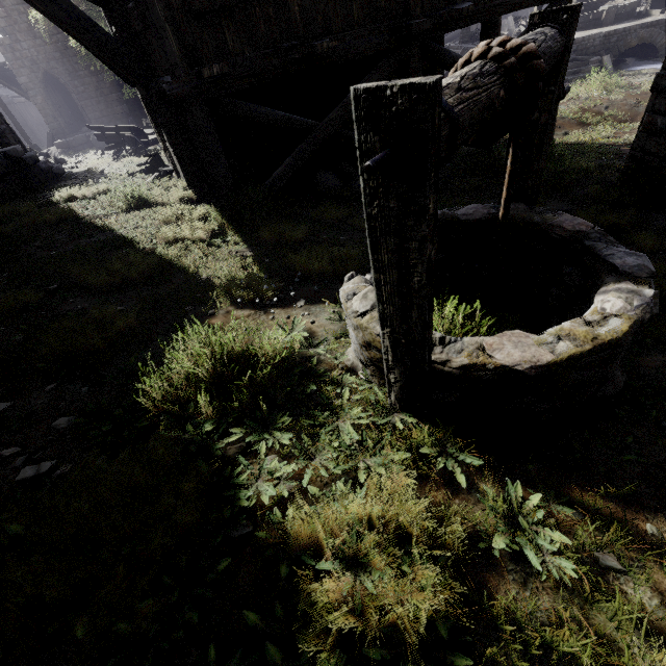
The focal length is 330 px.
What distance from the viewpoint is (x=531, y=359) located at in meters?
1.70

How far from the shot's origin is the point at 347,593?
137cm

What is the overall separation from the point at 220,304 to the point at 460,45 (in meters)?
30.9

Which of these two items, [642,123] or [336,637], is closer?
[336,637]

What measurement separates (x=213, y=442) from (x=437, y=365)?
148cm

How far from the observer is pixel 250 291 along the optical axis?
3979 mm

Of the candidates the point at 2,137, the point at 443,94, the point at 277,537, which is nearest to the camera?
the point at 443,94

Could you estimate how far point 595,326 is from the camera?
1.77 m

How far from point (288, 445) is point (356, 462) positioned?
0.45m

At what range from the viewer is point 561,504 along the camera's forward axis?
5.57ft

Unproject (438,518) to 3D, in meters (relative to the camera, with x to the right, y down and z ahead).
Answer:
(0.50, 0.88, 1.58)

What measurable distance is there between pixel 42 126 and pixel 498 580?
62120 mm

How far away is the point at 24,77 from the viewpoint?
2391cm

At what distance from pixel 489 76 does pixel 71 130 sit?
119 feet

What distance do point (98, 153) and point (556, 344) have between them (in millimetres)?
24463

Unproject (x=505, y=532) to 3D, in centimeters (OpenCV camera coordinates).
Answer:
(79, 91, 153)

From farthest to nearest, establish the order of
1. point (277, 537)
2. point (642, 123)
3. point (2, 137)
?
point (2, 137)
point (642, 123)
point (277, 537)

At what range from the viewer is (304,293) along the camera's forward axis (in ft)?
13.3

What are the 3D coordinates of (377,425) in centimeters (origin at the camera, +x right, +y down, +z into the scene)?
(29, 61, 221)

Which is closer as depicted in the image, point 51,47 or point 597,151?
point 597,151

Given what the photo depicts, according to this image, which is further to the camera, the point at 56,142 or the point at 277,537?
the point at 56,142

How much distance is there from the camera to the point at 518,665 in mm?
1164

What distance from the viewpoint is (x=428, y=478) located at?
1.86m
